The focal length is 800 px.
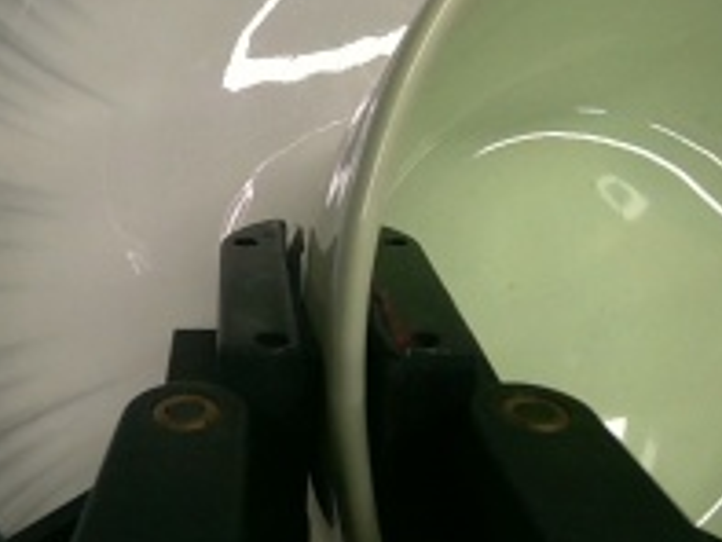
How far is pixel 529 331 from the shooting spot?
0.446 ft

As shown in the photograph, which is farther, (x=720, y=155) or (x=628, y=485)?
(x=720, y=155)

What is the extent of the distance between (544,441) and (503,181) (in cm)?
6.8

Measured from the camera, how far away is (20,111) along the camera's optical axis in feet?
0.37

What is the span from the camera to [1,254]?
0.363ft

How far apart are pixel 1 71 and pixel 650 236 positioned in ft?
0.35

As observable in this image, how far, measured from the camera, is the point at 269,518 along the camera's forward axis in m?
0.08

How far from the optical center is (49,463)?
0.367ft

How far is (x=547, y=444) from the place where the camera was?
0.07 m

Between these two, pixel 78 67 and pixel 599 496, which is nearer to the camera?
pixel 599 496

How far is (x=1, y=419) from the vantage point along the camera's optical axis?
4.23 inches

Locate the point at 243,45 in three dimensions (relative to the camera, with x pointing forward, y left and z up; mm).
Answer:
(133, 20, 38)

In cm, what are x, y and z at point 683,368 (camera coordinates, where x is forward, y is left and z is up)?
(14.6, -5.4, -1.6)

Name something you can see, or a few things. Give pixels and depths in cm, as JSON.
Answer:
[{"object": "green bowl", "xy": [635, 228], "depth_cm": 14.1}, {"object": "plate", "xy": [64, 177], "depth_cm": 11.9}]

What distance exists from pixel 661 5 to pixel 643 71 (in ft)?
0.05

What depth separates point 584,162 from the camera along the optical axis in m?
0.14

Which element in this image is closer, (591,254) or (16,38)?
(16,38)

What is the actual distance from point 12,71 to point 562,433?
8.9cm
